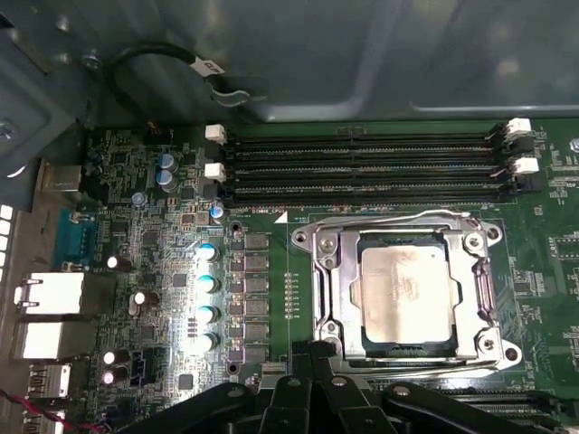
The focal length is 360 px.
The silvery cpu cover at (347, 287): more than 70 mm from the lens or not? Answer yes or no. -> Yes
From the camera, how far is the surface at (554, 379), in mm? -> About 159 mm.
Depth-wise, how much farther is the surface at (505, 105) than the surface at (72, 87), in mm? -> It's 44 mm farther away.
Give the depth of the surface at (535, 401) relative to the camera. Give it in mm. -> Approximately 153 mm.
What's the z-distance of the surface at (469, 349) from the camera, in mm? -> The depth is 157 mm.
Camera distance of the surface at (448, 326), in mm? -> Roughly 158 mm from the viewpoint.
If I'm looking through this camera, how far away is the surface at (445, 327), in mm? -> The surface at (445, 327) sits about 158 mm away.
